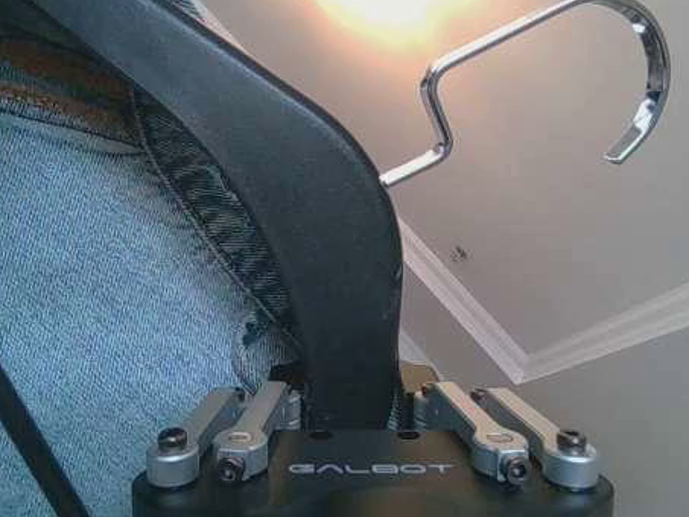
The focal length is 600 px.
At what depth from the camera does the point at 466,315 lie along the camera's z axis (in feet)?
10.692

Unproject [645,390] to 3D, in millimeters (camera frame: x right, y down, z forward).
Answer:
(1155, 505, 2323)

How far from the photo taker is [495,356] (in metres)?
3.213

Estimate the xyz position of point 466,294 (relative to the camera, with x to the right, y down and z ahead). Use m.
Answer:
(0.659, 0.193, 3.265)

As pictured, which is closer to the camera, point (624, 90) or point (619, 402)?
point (624, 90)

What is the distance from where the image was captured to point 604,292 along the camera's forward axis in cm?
239.1

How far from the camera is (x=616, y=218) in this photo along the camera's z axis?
6.848 ft

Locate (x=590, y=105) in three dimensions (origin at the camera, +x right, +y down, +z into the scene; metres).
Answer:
(0.769, -0.479, 1.862)

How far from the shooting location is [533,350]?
10.285 ft

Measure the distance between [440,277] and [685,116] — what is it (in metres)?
1.762

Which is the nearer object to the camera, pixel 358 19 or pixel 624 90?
pixel 624 90

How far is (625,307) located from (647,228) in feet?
1.475

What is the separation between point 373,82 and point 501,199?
79.1 centimetres

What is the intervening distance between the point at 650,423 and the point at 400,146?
1.606 metres

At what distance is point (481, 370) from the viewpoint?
346.6cm

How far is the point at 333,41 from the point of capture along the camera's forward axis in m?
2.737

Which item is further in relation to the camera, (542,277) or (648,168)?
(542,277)

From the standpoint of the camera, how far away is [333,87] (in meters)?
3.009

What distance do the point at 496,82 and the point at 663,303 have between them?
97.8 centimetres

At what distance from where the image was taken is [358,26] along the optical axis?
2.518 m

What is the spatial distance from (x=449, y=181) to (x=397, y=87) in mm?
496
